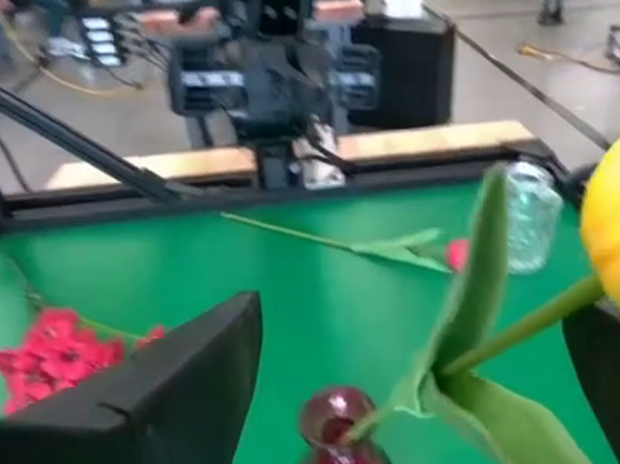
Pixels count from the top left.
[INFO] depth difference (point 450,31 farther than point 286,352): 2021 millimetres
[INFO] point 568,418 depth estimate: 363 millimetres
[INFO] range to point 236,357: 93 millimetres
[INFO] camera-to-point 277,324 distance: 482 millimetres
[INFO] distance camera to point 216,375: 84 millimetres
